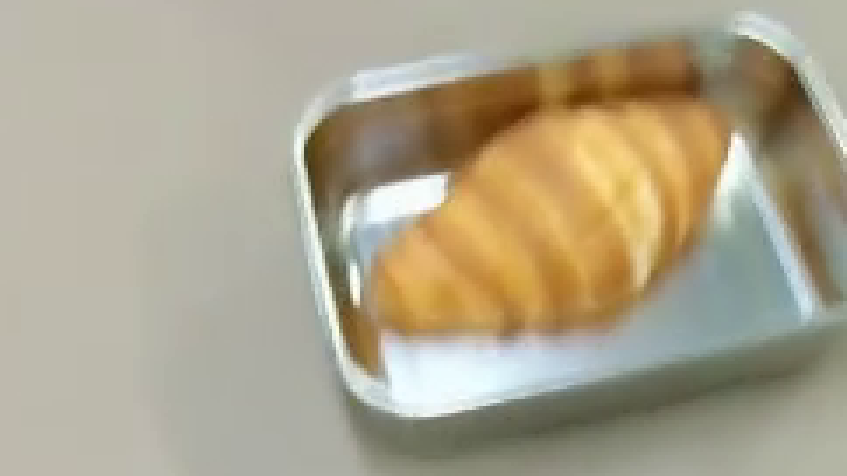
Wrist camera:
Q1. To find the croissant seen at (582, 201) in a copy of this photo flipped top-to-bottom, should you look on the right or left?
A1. Right

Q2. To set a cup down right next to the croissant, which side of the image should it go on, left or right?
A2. Right

